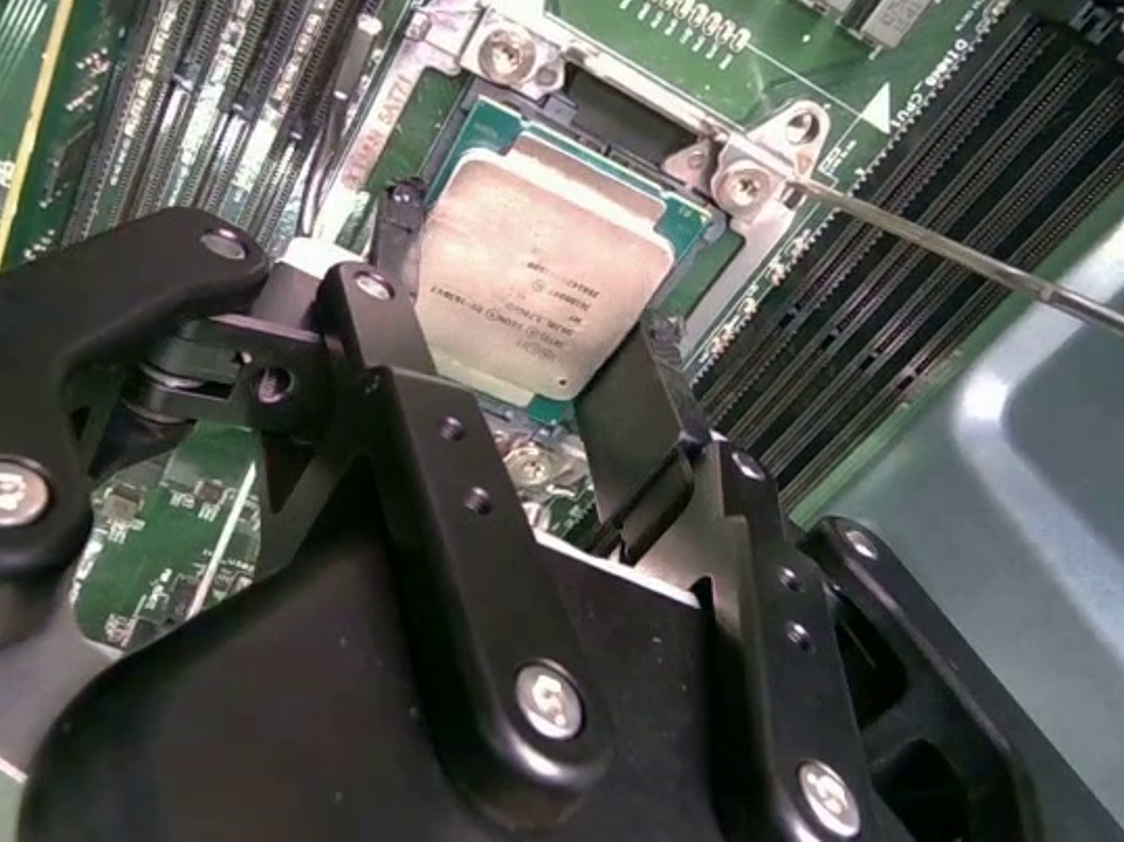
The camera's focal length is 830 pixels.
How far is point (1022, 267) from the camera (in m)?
0.152
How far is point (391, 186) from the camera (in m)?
0.141
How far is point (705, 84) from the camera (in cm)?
13.5
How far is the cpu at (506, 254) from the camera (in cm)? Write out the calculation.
Actual span ≈ 4.2 cm
Opposite edges: (429, 213), (635, 322)
Apparent span = √((635 - 429)² + (322 - 213)²) = 233 px
Depth = focal length × actual span / apparent span = 830 × 4.2 / 233 = 15.0 cm
